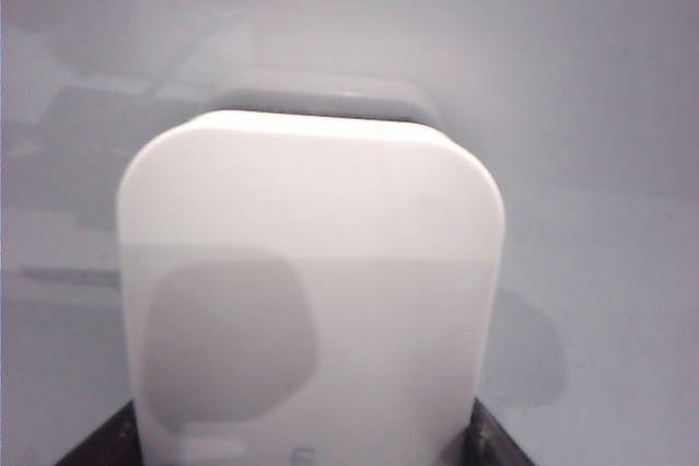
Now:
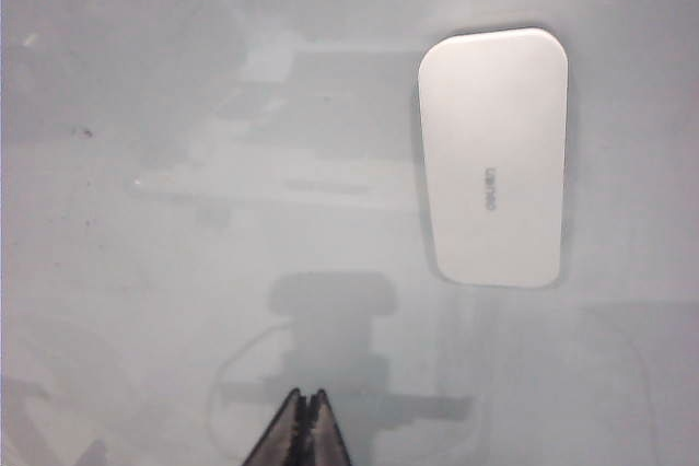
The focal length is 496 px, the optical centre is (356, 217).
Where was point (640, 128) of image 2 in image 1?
[623, 343]
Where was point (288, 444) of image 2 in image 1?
on the gripper
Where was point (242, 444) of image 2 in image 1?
out of view
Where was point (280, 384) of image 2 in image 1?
out of view
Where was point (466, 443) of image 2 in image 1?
out of view
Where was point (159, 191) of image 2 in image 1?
out of view
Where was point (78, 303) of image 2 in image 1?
out of view
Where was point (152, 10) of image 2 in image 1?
out of view
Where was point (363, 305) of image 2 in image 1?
out of view
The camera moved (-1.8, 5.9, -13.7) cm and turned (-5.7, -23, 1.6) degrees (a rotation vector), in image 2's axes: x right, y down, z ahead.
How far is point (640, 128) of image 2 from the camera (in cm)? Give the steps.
Same point in image 1: (623, 343)
Lens distortion: small
Without the rotation = (623, 343) rotated by (5.7, 23, -1.6) degrees = (966, 317)
Parallax in x = 966 - 640 = 326 px
Pixels from centre = 966 - 356 = 610 px
Depth = (focal length * move right - pixels from centre * move ahead) / parallax = (496 * (-1.8) - 610 * (-13.7)) / 326 = (-892.8 - (-8357)) / 326 = 7464.2 / 326 = 22.9 cm
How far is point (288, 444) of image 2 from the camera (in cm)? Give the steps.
Same point in image 1: it moves with the camera, so can't triangulate
Estimated depth ~ 8.3 cm
